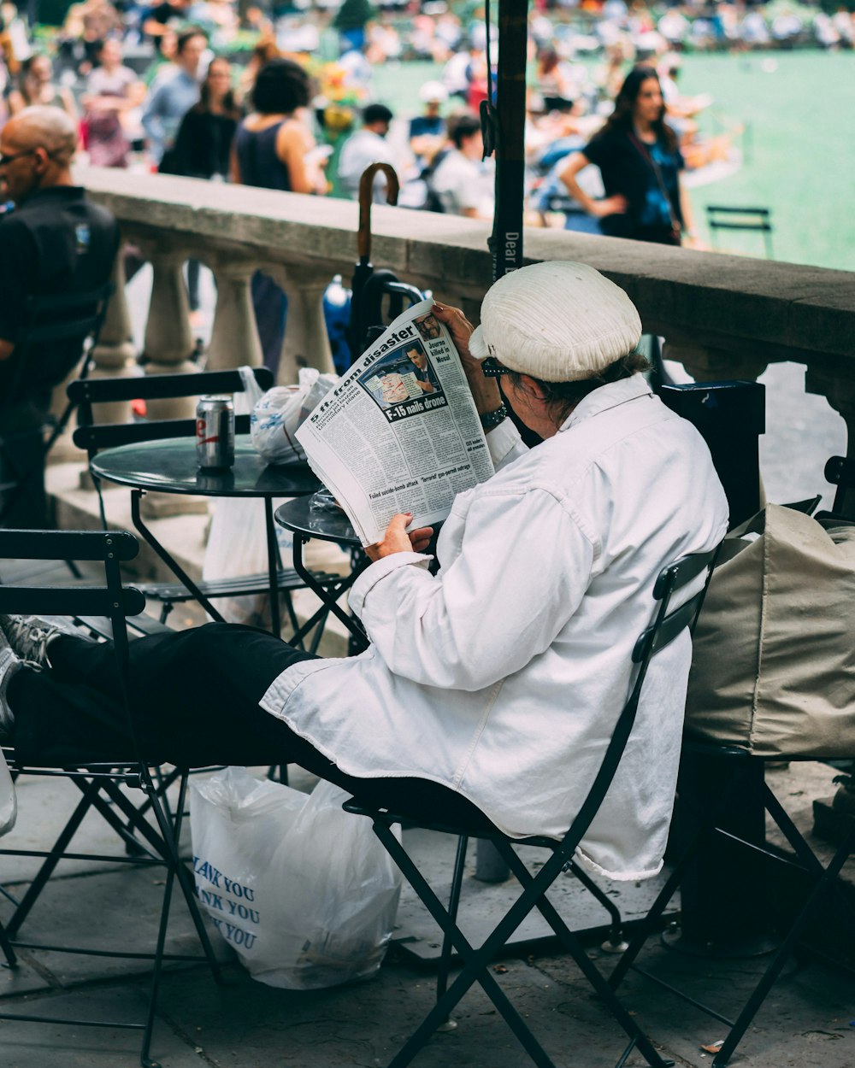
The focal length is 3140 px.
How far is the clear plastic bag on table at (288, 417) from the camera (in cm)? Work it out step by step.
Opposite edges: (307, 367), (268, 463)
Physical size ≈ 23.0 cm
Apparent size = √((307 - 268)² + (463 - 367)²) = 104 px
Distance = focal length · physical size / apparent size = 3140 · 23.0 / 104 = 694.4 cm
